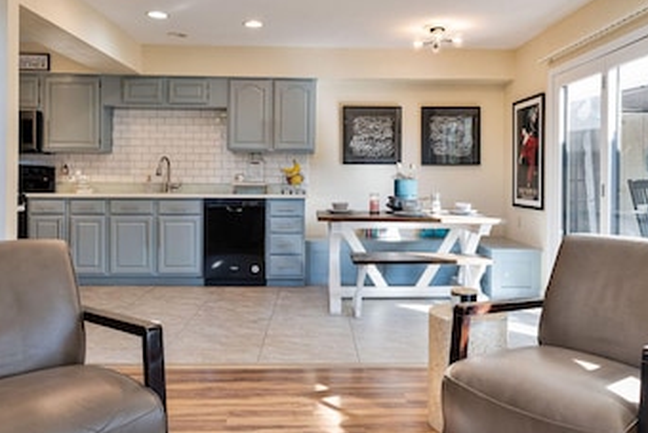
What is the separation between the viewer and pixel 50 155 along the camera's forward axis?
5918mm

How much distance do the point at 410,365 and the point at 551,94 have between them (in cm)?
279

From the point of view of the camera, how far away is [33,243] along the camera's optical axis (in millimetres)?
2100

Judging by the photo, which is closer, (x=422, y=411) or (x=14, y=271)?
(x=14, y=271)

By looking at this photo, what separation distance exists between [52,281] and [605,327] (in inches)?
83.3

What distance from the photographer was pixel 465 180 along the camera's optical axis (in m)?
6.04

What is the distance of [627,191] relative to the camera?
3481 millimetres

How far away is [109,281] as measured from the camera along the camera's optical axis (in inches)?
216

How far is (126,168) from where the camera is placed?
5.98 m

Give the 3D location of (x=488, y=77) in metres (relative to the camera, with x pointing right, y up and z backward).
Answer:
(1.74, 1.48, -5.57)

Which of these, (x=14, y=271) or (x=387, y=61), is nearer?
(x=14, y=271)

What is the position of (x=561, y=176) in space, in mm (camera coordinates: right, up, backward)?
(2056, 357, -4629)

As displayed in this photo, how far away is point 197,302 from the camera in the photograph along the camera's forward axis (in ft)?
15.8

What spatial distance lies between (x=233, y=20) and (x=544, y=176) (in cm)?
311

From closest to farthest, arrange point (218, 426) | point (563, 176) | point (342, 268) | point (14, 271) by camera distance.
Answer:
point (14, 271), point (218, 426), point (563, 176), point (342, 268)

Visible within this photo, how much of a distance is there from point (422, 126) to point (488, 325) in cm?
381

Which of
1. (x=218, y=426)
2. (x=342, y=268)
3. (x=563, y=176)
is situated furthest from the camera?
(x=342, y=268)

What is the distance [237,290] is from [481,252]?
233 centimetres

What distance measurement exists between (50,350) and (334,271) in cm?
278

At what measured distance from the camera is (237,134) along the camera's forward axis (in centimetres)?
565

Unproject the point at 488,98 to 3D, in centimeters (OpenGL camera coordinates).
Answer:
(186, 134, -596)

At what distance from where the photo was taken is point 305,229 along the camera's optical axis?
5.85 m

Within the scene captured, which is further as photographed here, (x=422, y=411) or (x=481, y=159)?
(x=481, y=159)
